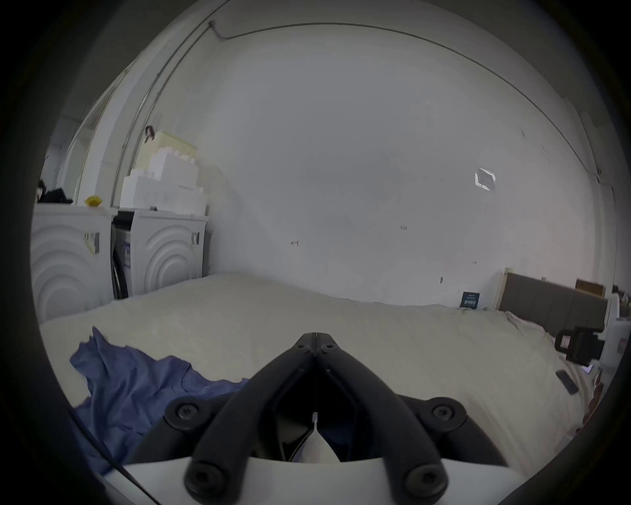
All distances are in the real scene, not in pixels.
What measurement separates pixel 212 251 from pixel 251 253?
323 millimetres

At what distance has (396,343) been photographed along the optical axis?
55.3 cm

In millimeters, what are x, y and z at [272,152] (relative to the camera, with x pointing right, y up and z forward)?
(-286, 667, 1099)

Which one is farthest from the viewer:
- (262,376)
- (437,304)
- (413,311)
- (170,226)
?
(437,304)

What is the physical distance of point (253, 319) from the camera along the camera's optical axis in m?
0.595

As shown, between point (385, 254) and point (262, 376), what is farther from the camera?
point (385, 254)

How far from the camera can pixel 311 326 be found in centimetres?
62.0

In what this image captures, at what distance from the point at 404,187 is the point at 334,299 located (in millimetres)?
798

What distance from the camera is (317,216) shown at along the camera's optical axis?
3.606 ft

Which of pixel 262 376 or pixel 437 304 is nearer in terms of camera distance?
pixel 262 376

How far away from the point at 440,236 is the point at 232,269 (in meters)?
1.394

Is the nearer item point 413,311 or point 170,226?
point 170,226

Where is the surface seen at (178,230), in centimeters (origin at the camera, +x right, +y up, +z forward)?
(-73.6, 12.1, 82.3)

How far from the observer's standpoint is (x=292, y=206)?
3.650 feet

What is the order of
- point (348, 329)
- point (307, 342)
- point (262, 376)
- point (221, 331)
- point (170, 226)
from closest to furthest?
1. point (262, 376)
2. point (307, 342)
3. point (221, 331)
4. point (348, 329)
5. point (170, 226)

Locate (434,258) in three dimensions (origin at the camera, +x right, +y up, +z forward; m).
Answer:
(0.758, -0.032, 1.036)

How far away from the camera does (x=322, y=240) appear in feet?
3.630

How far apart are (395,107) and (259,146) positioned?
3.295 ft

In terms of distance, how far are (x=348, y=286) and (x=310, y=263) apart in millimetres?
269

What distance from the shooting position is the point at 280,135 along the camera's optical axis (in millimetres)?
1084

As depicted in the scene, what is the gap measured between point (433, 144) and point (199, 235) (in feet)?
5.449

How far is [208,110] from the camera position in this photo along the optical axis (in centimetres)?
112.4

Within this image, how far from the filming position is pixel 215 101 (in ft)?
3.646
